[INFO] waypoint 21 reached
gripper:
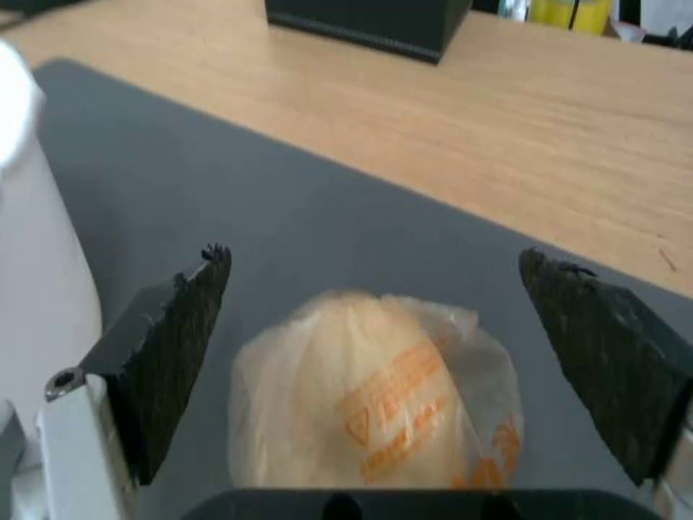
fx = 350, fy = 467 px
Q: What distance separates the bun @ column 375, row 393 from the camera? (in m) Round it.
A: 0.11
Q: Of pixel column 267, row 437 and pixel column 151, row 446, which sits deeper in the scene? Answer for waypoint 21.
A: pixel column 267, row 437
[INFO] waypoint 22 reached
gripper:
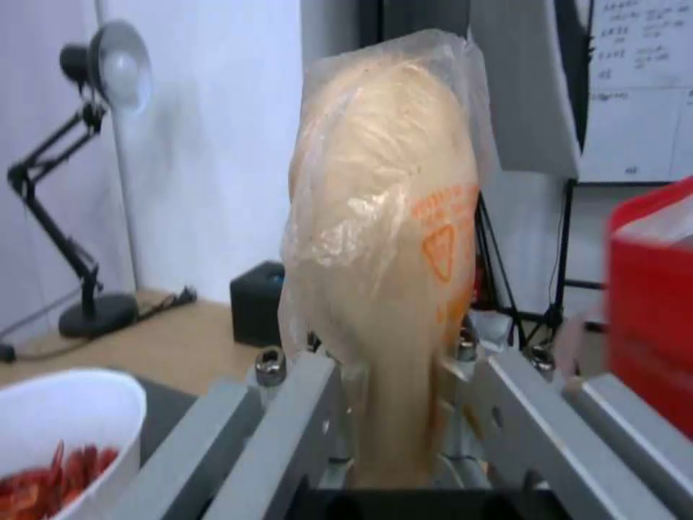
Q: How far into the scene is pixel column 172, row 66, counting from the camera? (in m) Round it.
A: 0.78
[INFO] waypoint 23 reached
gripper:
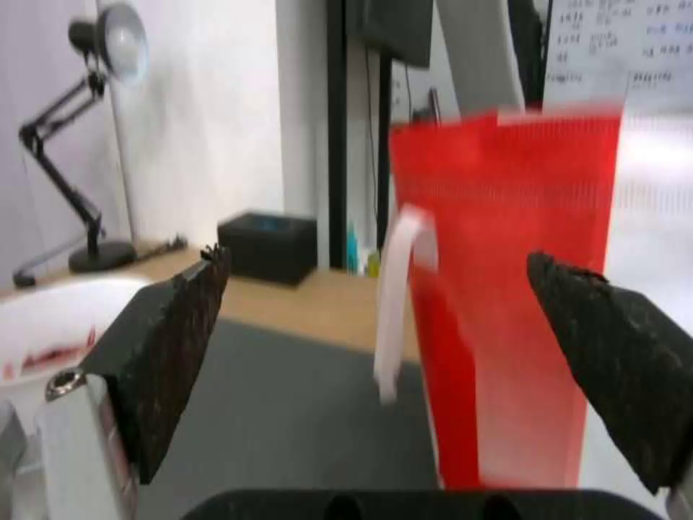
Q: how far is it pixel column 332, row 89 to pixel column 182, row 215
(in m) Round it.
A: 0.51
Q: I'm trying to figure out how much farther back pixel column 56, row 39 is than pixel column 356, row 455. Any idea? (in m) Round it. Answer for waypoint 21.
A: 0.28
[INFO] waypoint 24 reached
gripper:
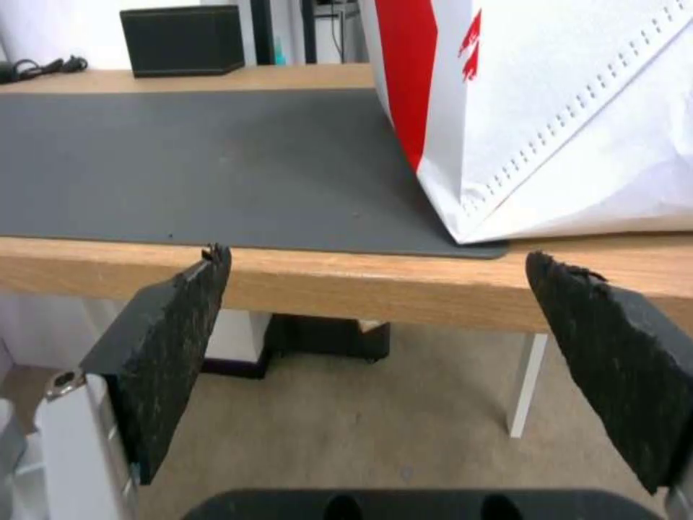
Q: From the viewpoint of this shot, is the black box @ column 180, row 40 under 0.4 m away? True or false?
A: False.
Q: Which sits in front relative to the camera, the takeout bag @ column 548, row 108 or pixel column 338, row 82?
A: takeout bag @ column 548, row 108
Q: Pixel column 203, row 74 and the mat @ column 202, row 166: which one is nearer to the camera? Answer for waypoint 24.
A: mat @ column 202, row 166
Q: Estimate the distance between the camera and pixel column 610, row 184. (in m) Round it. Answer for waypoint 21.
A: 0.23
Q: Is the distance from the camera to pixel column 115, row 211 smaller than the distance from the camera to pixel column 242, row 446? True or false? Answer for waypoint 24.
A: True.
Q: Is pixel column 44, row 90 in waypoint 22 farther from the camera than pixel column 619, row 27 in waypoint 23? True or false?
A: False.
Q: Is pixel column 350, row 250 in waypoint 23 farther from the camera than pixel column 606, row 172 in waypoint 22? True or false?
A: False.
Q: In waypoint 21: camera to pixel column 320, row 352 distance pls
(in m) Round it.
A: 0.11
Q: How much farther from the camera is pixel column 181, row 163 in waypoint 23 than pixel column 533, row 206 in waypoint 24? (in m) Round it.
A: 0.77
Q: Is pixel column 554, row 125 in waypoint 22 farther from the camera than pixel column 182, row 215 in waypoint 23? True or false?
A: True.
